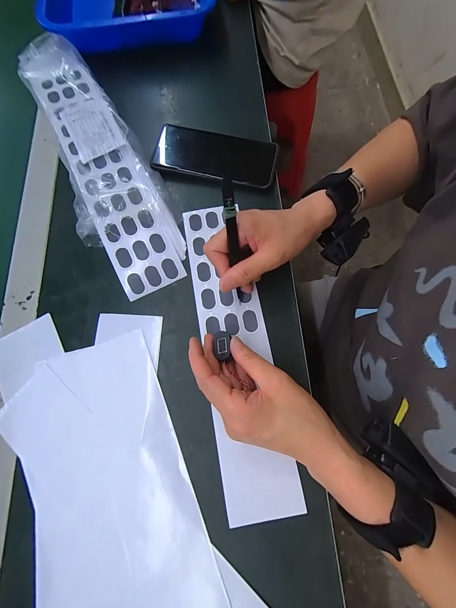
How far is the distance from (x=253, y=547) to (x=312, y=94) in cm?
112.9

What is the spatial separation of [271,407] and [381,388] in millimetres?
148

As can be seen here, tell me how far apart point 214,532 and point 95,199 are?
370mm

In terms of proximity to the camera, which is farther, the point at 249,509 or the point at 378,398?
the point at 378,398

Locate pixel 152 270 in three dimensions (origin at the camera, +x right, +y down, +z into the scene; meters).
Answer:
(-0.090, -0.040, 0.298)

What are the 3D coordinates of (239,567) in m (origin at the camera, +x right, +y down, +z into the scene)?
(0.010, 0.234, 0.223)

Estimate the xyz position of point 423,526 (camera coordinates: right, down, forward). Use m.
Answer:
(0.150, 0.170, 0.193)

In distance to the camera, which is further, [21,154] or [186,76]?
[21,154]

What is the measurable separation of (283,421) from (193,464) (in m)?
0.113

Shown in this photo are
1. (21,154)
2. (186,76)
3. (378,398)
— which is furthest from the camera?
(21,154)

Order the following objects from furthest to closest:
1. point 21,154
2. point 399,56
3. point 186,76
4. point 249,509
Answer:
point 399,56, point 21,154, point 186,76, point 249,509

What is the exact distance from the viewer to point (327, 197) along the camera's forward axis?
0.883ft

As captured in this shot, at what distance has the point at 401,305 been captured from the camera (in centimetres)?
24.4

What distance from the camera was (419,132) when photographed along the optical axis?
0.916 ft

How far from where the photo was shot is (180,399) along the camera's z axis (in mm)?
261

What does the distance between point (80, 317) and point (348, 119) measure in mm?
1537

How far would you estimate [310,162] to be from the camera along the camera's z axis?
1.139 m

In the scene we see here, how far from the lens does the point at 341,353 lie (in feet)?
1.253

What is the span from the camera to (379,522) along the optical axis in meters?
0.194

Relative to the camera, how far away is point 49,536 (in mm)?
229

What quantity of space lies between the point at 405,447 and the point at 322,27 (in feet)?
2.962

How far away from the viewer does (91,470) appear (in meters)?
0.245

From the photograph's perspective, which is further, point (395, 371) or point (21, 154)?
point (21, 154)
